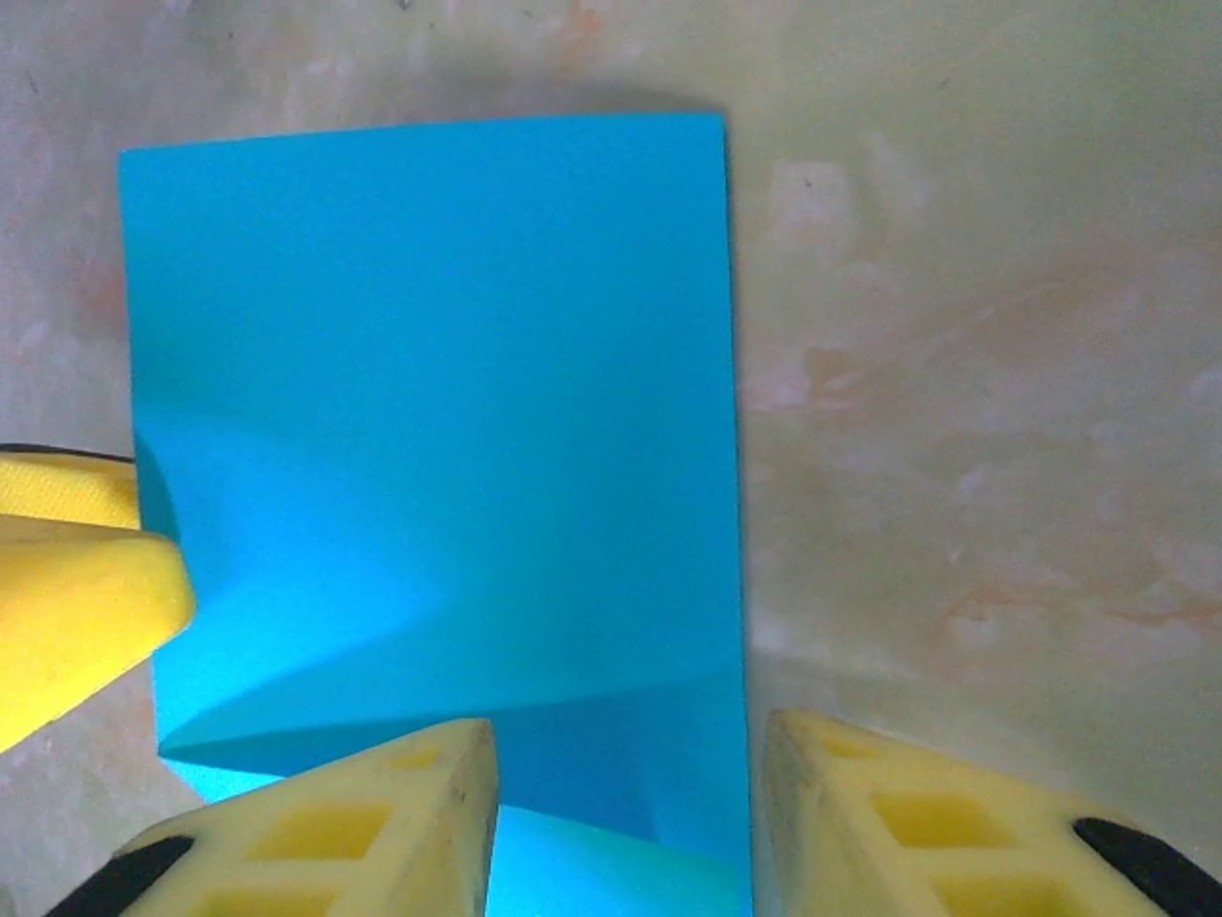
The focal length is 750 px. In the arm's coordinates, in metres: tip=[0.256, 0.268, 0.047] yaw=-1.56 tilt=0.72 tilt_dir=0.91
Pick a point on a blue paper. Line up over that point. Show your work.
Blue paper: at (434, 352)
Where the gripper would land: (736, 686)
Error right in the image ~ -0.038 m
Error up in the image ~ 0.054 m
Image right, in the arm's axes = (cos(yaw), sin(yaw)) = (cos(-1.56), sin(-1.56)) = (0.011, -1.000)
Image up, in the arm's axes = (-sin(yaw), cos(yaw)) = (1.000, 0.011)
Move = error right * image right + error up * image up = -0.038 * (0.011, -1.000) + 0.054 * (1.000, 0.011) = (0.054, 0.039) m
New position = tip + move = (0.256, 0.268) + (0.054, 0.039) = (0.310, 0.307) m
Length of the move = sqrt(0.054**2 + 0.039**2) = 0.067 m
Lined up to begin with (within 0.02 m)? 0.067 >= 0.02, so no
